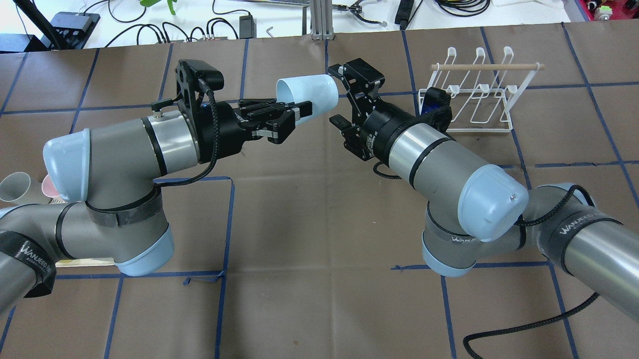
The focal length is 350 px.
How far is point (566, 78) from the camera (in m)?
0.96
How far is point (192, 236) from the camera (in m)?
0.83
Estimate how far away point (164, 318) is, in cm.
76.3
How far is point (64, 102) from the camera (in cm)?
103.6
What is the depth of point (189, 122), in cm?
42.3
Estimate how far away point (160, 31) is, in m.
1.17
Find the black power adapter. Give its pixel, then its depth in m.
(247, 26), 1.204 m
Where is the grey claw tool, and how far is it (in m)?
(356, 8), 1.221 m
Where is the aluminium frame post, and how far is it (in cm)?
(322, 29), 103.2 cm
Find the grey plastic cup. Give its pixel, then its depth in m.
(15, 186), 0.862 m
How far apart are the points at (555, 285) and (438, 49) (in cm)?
69.5
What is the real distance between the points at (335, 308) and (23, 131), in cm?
100.3
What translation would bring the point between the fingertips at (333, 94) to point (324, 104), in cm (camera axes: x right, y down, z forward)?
-1.5, 1.9, -0.9
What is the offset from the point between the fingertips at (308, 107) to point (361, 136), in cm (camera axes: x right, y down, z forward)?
7.5, 5.3, -6.1
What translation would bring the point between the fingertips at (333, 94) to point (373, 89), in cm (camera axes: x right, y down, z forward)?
5.0, 1.8, -9.8
